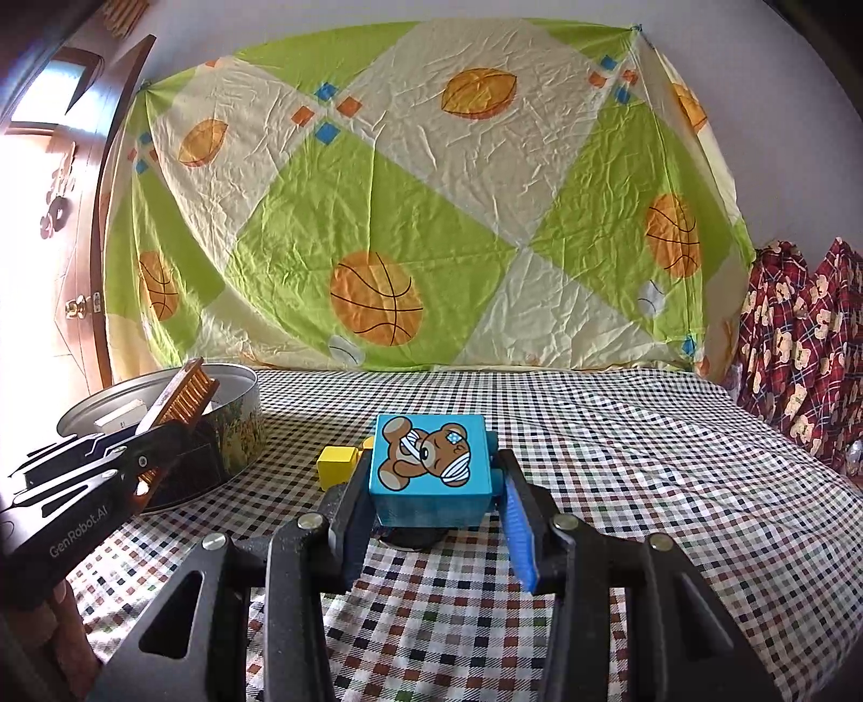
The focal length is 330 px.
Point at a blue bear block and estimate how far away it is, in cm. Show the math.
Position in the image: (430, 476)
Edges: (371, 470), (491, 471)
Apparent span = √((491 - 371)² + (471 - 470)²) = 120 px
Real span ≈ 3.7 cm
Depth = focal length × real span / apparent span = 330 × 3.7 / 120 = 10.2 cm
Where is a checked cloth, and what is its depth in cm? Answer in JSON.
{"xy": [634, 452], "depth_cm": 27.7}
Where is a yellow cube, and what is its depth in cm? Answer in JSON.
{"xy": [337, 461], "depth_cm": 23.6}
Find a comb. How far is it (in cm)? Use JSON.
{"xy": [184, 400], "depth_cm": 14.6}
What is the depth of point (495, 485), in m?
0.10
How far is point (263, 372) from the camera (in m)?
0.58
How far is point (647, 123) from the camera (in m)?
0.40
